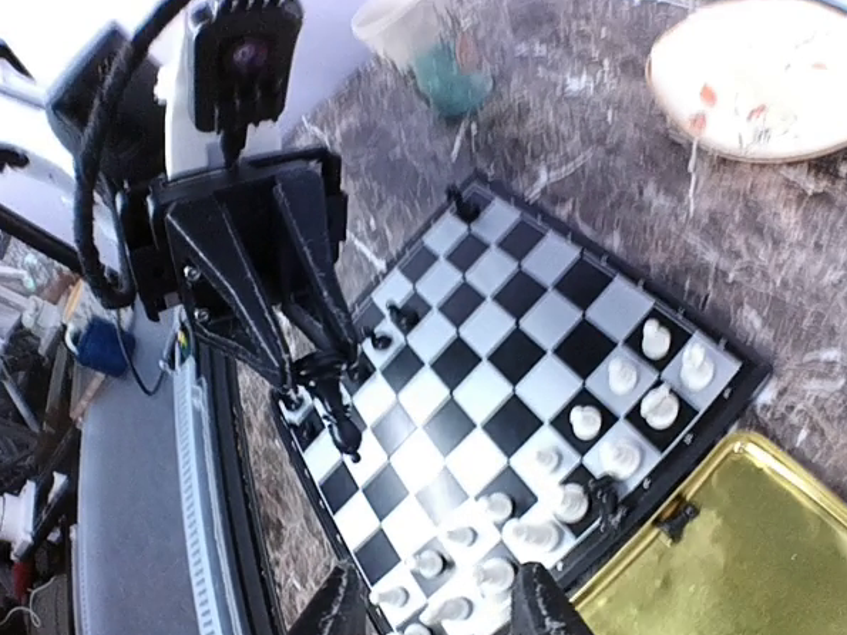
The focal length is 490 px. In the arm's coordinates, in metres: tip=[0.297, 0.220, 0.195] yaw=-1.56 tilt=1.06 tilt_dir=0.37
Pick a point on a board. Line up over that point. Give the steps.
Board: pixel (527, 309)
Spot straight below the gripper: (621, 576)
Gap right in the image ≈ -0.036 m
Gap up in the image ≈ 0.168 m
Image right, in the arm's axes = (cos(yaw), sin(yaw)) = (cos(-1.56), sin(-1.56)) = (0.011, -1.000)
Image up, in the arm's axes = (-sin(yaw), cos(yaw)) = (1.000, 0.011)
Move = gap right × image right + gap up × image up = -0.036 × (0.011, -1.000) + 0.168 × (1.000, 0.011) = (0.168, 0.038) m
New position = tip + move = (0.297, 0.220) + (0.168, 0.038) = (0.465, 0.258) m
Length of the move = √(0.168² + 0.038²) = 0.172 m
Lined up to begin with (within 0.02 m)? 0.172 ≥ 0.02, so no
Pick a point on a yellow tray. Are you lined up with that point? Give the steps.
Yellow tray: pixel (777, 585)
Spot straight below the gripper: (621, 576)
Gap right in the image ≈ 0.083 m
Gap up in the image ≈ -0.020 m
Image right, in the arm's axes = (cos(yaw), sin(yaw)) = (cos(-1.56), sin(-1.56)) = (0.011, -1.000)
Image up, in the arm's axes = (-sin(yaw), cos(yaw)) = (1.000, 0.011)
Move = gap right × image right + gap up × image up = 0.083 × (0.011, -1.000) + (-0.020) × (1.000, 0.011) = (-0.019, -0.083) m
New position = tip + move = (0.297, 0.220) + (-0.019, -0.083) = (0.278, 0.137) m
Length of the move = √((-0.019)² + (-0.083)²) = 0.085 m
Lined up (within 0.02 m)? 0.085 ≥ 0.02, so no
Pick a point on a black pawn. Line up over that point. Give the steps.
Black pawn: pixel (467, 210)
Spot straight below the gripper: (621, 576)
Gap right in the image ≈ -0.073 m
Gap up in the image ≈ 0.272 m
Image right, in the arm's axes = (cos(yaw), sin(yaw)) = (cos(-1.56), sin(-1.56)) = (0.011, -1.000)
Image up, in the arm's axes = (-sin(yaw), cos(yaw)) = (1.000, 0.011)
Move = gap right × image right + gap up × image up = -0.073 × (0.011, -1.000) + 0.272 × (1.000, 0.011) = (0.271, 0.076) m
New position = tip + move = (0.297, 0.220) + (0.271, 0.076) = (0.568, 0.296) m
Length of the move = √(0.271² + 0.076²) = 0.281 m
Lined up to begin with (within 0.02 m)? 0.281 ≥ 0.02, so no
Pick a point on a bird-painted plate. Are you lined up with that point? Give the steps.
Bird-painted plate: pixel (767, 80)
Spot straight below the gripper: (621, 576)
Gap right in the image ≈ 0.190 m
Gap up in the image ≈ 0.305 m
Image right, in the arm's axes = (cos(yaw), sin(yaw)) = (cos(-1.56), sin(-1.56)) = (0.011, -1.000)
Image up, in the arm's axes = (-sin(yaw), cos(yaw)) = (1.000, 0.011)
Move = gap right × image right + gap up × image up = 0.190 × (0.011, -1.000) + 0.305 × (1.000, 0.011) = (0.307, -0.187) m
New position = tip + move = (0.297, 0.220) + (0.307, -0.187) = (0.604, 0.033) m
Length of the move = √(0.307² + (-0.187)²) = 0.359 m
Lined up (within 0.02 m)? 0.359 ≥ 0.02, so no
